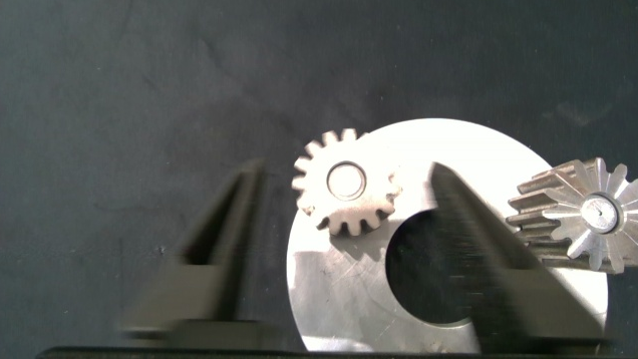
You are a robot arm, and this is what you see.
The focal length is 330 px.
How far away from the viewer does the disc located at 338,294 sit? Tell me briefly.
The disc located at 338,294 has a depth from the camera of 14.5 centimeters.
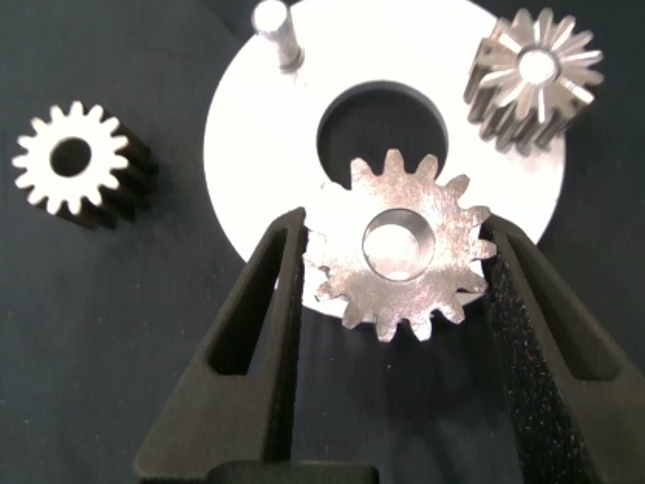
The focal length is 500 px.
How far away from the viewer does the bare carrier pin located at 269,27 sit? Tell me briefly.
The bare carrier pin located at 269,27 has a depth from the camera of 17.6 centimeters.
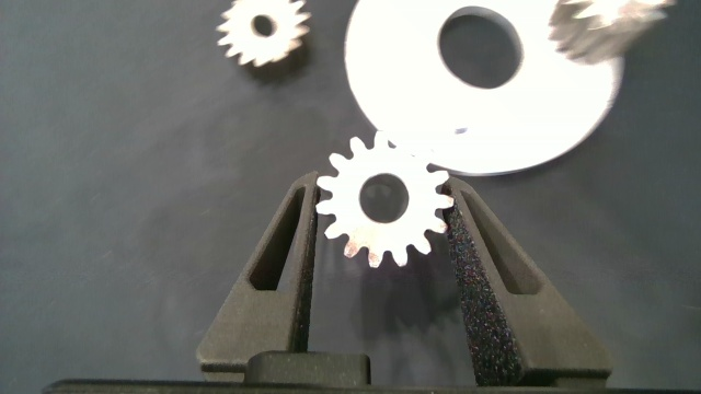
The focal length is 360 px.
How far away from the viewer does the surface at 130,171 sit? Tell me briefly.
The surface at 130,171 has a depth from the camera of 18.9 centimeters.
